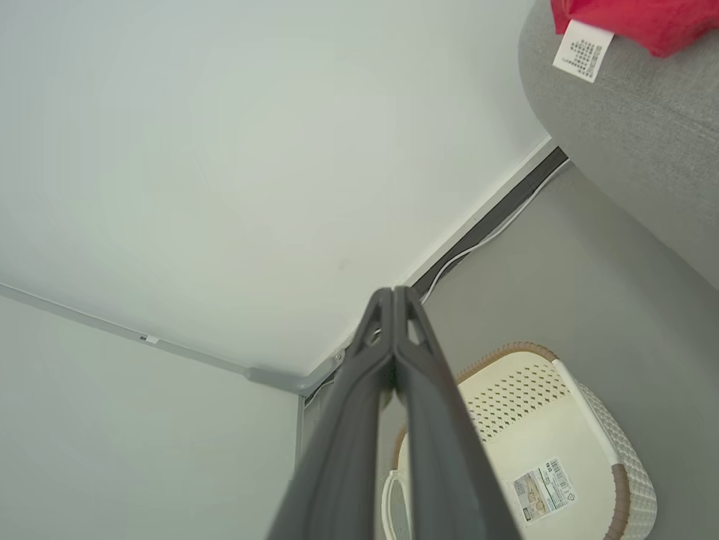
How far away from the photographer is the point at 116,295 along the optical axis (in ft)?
2.451

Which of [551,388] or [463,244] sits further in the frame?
[463,244]

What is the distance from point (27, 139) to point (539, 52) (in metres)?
0.691

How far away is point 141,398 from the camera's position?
71.8cm

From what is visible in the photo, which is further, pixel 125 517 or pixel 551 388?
pixel 125 517

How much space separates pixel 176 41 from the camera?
48.7cm

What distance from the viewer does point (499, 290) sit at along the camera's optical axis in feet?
2.019

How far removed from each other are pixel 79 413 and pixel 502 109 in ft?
2.844

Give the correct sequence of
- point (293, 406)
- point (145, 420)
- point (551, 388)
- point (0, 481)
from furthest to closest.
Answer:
point (293, 406), point (145, 420), point (0, 481), point (551, 388)

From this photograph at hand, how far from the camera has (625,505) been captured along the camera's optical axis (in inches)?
10.07

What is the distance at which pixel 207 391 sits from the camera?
80.4 centimetres

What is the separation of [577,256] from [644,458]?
27.3 centimetres

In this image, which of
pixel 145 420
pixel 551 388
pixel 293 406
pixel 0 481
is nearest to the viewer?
pixel 551 388

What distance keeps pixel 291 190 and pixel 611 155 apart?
48.2 centimetres

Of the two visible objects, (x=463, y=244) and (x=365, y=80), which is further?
(x=463, y=244)

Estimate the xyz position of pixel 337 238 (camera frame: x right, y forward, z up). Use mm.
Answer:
(-40, 702, 58)

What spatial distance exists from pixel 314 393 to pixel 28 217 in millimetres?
690

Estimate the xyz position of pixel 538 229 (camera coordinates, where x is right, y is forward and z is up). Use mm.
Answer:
(301, 604, 69)

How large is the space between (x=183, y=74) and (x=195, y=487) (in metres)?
0.676

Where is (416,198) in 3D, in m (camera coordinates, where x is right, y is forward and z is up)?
(0.104, 0.658, 0.128)

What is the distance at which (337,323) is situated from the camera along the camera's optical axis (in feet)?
2.769

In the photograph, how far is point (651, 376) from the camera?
37.7 cm

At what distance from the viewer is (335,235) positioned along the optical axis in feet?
2.283
